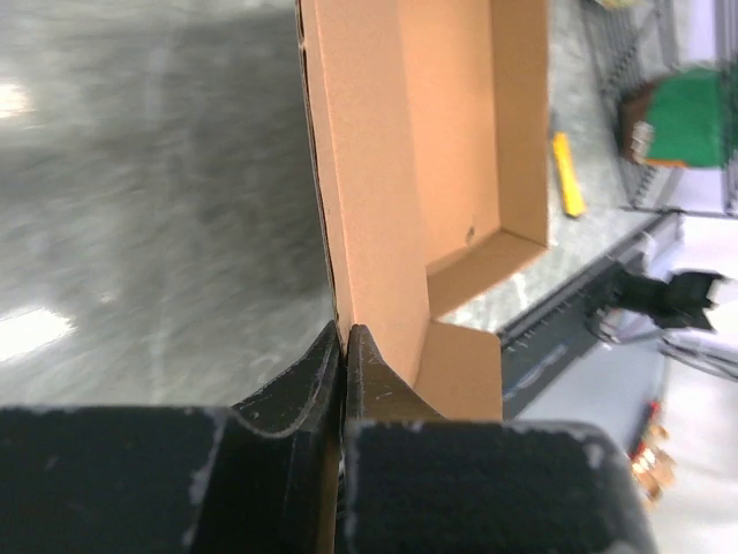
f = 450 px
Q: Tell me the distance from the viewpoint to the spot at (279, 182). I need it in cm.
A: 33.3
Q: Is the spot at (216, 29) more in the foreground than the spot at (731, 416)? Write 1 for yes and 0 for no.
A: 1
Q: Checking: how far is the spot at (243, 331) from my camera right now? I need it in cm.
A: 34.0
